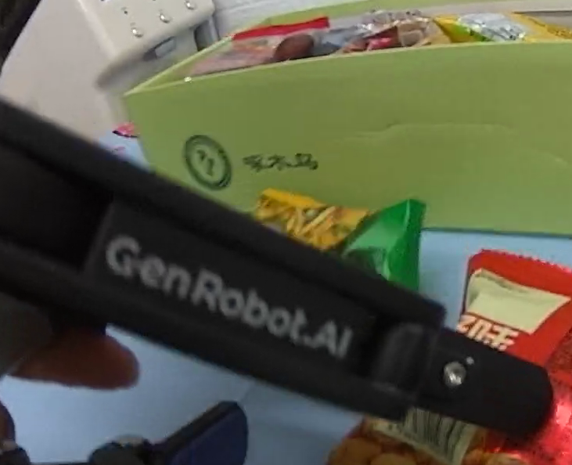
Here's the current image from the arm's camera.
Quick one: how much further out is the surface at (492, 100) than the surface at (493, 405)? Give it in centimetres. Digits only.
10.8

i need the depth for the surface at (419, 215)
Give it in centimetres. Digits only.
23.2

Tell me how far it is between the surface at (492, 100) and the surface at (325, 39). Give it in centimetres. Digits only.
15.0

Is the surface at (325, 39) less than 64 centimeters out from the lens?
yes

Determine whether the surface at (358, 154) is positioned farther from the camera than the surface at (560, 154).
yes

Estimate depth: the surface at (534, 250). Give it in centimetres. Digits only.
23.9

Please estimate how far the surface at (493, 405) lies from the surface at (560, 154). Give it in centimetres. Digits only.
14.2

